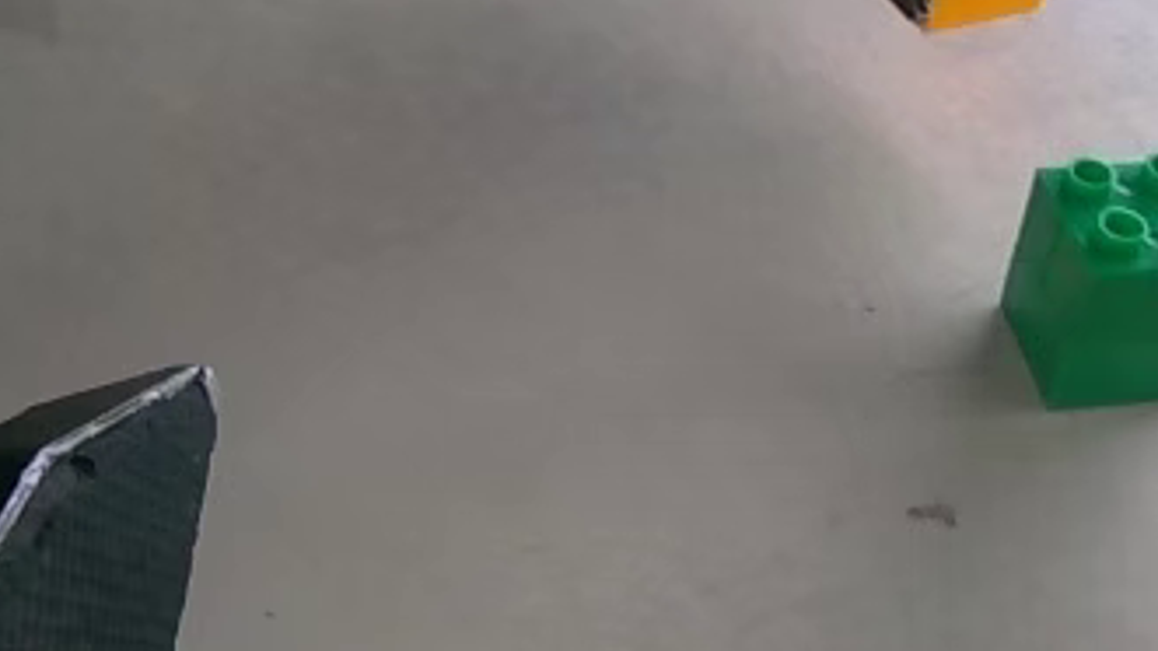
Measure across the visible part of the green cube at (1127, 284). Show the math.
Actual size ≈ 4.5 cm
Endpoints: (1122, 167), (1133, 401)
Size in the image = √((1133 − 1122)² + (401 − 167)²) = 234 px
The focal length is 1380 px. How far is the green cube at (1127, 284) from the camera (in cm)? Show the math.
Depth = focal length × actual size / size in the image = 1380 × 4.5 / 234 = 26.5 cm
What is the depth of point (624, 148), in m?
0.33
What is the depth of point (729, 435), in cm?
26.3
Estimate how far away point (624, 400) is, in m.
0.27
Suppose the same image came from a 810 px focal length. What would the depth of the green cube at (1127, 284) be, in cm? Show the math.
Depth = focal length × actual size / size in the image = 810 × 4.5 / 234 = 15.6 cm
